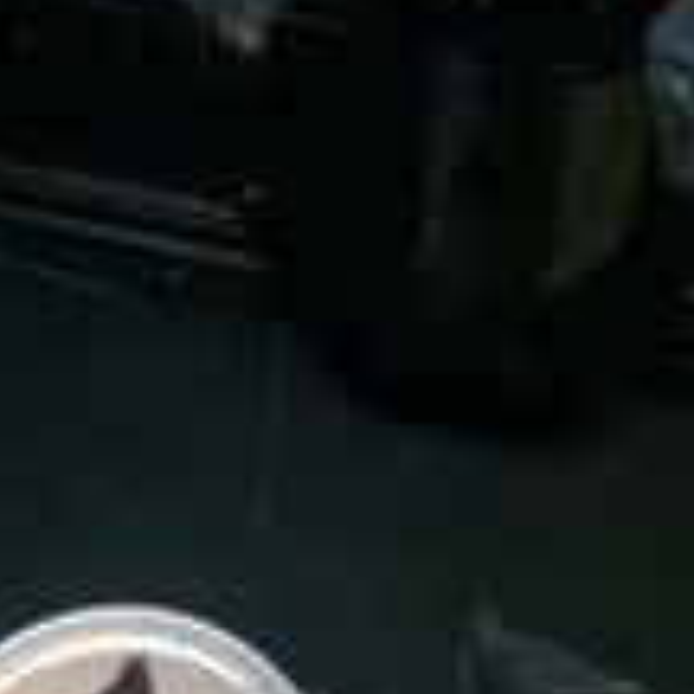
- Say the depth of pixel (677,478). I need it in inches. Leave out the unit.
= 16.9
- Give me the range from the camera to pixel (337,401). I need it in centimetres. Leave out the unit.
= 42.4
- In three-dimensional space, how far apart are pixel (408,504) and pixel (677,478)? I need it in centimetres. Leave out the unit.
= 12.0
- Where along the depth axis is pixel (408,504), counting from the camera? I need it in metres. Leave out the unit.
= 0.396
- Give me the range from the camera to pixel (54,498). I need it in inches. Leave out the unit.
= 14.6
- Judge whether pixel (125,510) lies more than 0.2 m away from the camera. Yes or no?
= Yes
